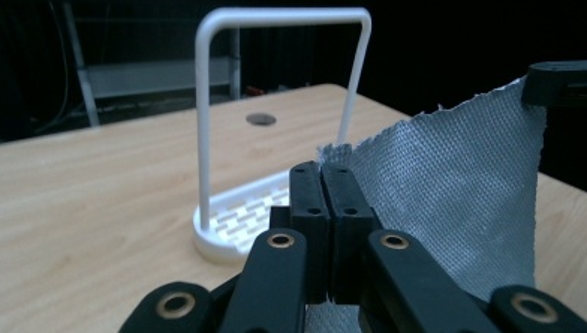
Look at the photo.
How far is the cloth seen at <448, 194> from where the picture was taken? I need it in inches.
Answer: 8 in.
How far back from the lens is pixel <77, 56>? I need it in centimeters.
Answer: 134 cm.
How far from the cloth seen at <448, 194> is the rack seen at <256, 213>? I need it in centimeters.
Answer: 18 cm.
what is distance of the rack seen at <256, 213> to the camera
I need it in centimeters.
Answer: 31 cm.
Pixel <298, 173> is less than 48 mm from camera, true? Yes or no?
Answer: No.
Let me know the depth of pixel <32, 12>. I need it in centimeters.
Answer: 148 cm.
